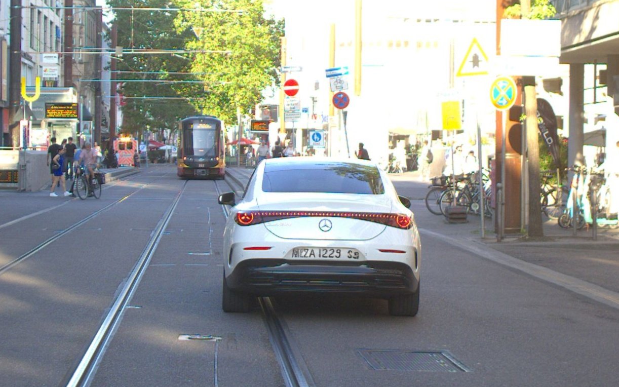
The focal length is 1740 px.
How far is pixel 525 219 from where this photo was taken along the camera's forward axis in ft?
110

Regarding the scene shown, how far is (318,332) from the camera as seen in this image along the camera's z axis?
48.7 ft

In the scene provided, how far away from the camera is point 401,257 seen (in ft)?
49.2

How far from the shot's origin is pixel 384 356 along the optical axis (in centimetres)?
1335

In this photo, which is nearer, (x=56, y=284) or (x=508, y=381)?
(x=508, y=381)

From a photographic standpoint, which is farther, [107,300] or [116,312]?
[107,300]

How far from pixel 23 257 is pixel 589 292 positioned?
27.0 ft

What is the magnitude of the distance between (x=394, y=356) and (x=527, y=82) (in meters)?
17.4

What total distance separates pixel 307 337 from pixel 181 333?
1082 mm

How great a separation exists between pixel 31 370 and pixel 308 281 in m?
3.67

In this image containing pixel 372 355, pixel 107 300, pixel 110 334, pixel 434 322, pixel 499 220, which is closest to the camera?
pixel 372 355

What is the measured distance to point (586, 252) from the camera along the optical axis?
27.6 m

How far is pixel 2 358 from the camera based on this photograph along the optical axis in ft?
41.2

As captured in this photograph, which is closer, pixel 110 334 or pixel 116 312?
pixel 110 334

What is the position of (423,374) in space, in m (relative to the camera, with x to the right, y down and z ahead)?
(0.79, 1.25, 12.11)

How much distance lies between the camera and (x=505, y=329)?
15557mm

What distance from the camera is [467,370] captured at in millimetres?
12616

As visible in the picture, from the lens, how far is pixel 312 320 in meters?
15.8

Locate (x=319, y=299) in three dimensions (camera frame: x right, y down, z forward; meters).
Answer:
(0.08, 0.91, 15.06)

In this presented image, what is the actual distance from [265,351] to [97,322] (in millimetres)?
2535

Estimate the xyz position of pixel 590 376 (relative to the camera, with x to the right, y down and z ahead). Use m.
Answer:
(1.98, 1.28, 12.30)

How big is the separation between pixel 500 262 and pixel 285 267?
11.0 m

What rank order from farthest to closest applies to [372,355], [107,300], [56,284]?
[56,284] > [107,300] > [372,355]
